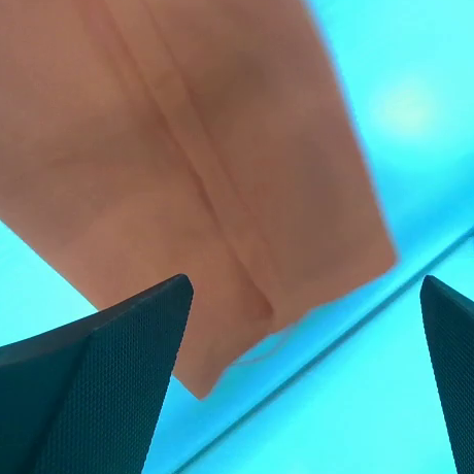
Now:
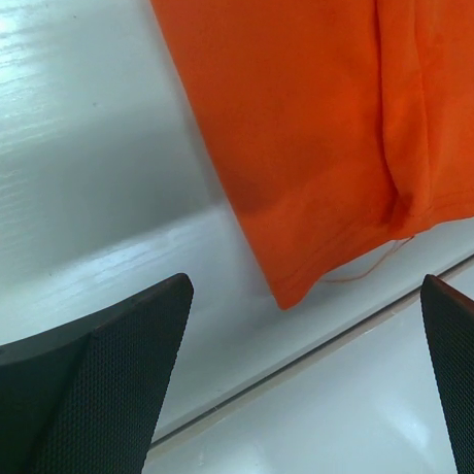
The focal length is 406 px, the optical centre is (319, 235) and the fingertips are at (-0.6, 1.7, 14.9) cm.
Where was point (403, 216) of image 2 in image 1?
[271, 316]
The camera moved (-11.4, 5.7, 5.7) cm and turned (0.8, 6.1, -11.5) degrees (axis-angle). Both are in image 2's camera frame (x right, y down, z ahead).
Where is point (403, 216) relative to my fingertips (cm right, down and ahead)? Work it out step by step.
Match in image 1: (271, 316)
Lens distortion: small
With the camera's turn undone = (271, 316) rotated by (-0.8, -6.1, 11.5) degrees = (210, 308)
Parallax in x = 210 − 403 = -193 px
Pixels from centre = 210 − 319 = -109 px
Depth = (focal length × move right − pixels from centre × move ahead) / parallax = (406 × (-11.4) − (-109) × 5.7) / (-193) = (-4628.4 − (-621.3)) / (-193) = -4007.1 / (-193) = 20.8 cm
Right of the camera = (x − centre x) × depth / focal length = (403 − 319) × 20.8 / 406 = 4.3 cm
Down from the camera = (y − centre y) × depth / focal length = (216 − 235) × 20.8 / 406 = -1.0 cm
From the fingertips = (right, down, depth) − fingertips = (4.3, -1.0, 20.8) − (-0.6, 1.7, 14.9) = (4.9, -2.7, 5.9) cm
Between the fingers? no
